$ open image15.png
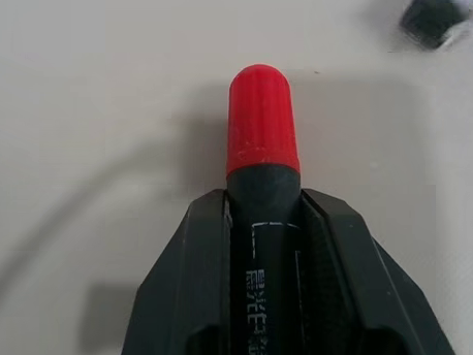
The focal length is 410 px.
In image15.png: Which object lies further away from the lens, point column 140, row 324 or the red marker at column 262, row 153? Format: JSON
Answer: {"value": "red marker at column 262, row 153"}
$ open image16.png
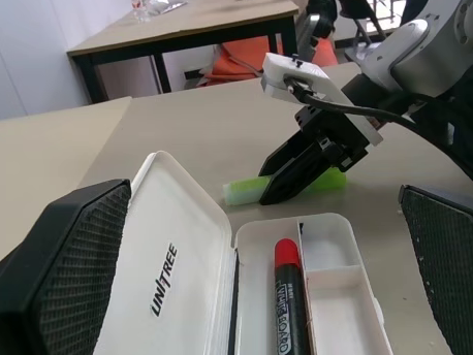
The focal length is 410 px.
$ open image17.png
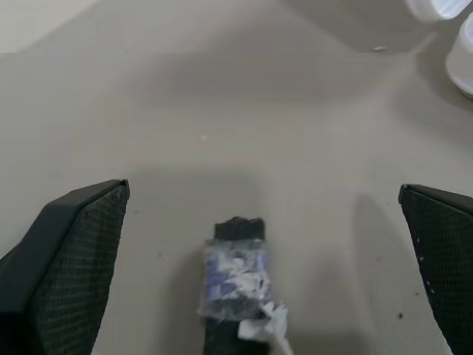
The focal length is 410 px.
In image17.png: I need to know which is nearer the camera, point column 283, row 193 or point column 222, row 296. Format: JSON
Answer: {"value": "point column 222, row 296"}
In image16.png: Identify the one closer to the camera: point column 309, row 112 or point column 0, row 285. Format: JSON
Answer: {"value": "point column 0, row 285"}
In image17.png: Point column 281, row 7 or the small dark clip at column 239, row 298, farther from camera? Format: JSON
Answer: {"value": "point column 281, row 7"}
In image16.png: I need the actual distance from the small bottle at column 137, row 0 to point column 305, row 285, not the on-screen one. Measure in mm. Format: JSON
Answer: {"value_mm": 1481}
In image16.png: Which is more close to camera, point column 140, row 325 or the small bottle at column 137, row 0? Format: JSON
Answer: {"value": "point column 140, row 325"}
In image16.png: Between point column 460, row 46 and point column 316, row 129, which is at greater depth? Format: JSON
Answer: {"value": "point column 316, row 129"}
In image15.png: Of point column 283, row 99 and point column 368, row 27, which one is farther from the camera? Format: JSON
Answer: {"value": "point column 368, row 27"}
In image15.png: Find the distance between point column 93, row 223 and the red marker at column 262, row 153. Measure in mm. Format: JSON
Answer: {"value_mm": 50}
